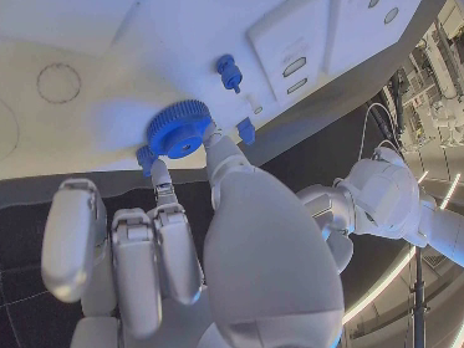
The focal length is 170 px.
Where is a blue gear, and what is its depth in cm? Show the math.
Location: (174, 132)
Edges: (148, 145), (209, 115)
Span in the image = sqrt((209 - 148)^2 + (145 - 115)^2) = 68 px
Physical span: about 5.6 cm
Distance from the camera = focal length * physical span / span in the image = 170 * 5.6 / 68 = 14.0 cm
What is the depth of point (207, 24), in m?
0.07
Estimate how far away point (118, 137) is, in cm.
12.5
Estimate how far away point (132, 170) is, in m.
0.20
